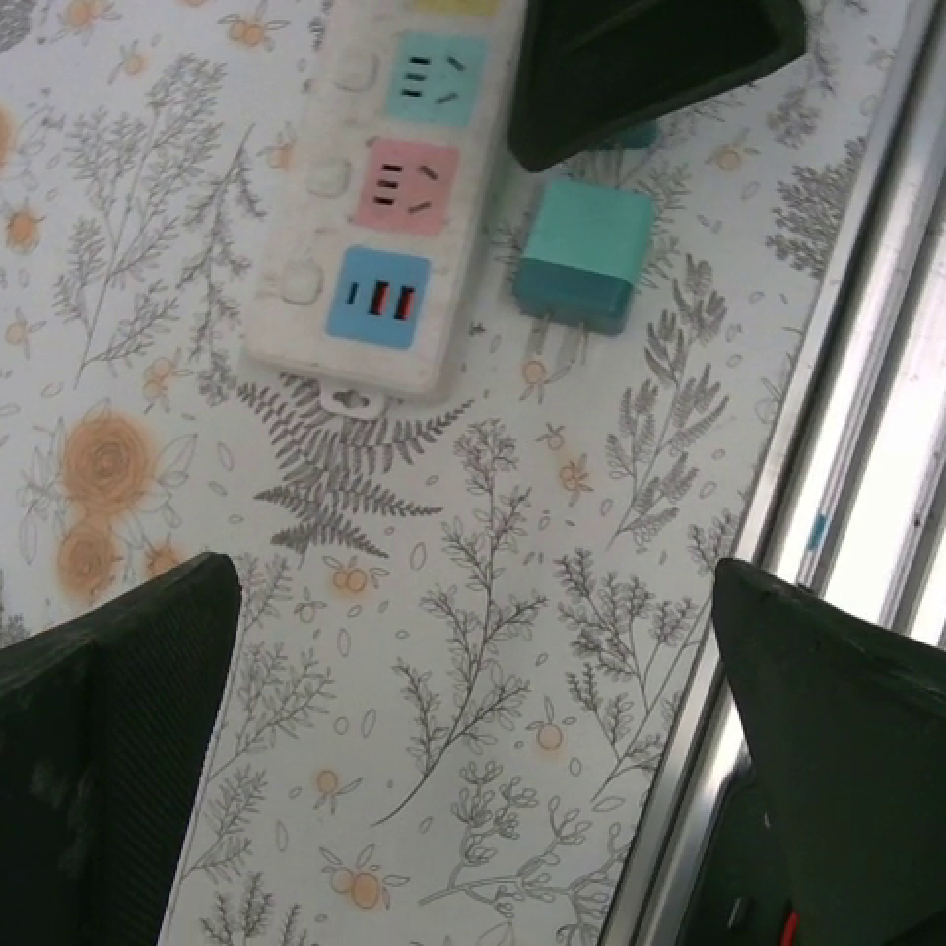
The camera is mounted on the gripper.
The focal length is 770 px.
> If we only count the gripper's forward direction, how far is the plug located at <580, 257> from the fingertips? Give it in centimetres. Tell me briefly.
15.0 centimetres.
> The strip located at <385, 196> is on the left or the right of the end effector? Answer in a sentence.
For the strip located at <385, 196>, it's left.
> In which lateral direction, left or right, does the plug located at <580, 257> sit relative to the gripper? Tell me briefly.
right
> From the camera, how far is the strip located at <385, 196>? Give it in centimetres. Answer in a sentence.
I'd estimate 28.2 centimetres.
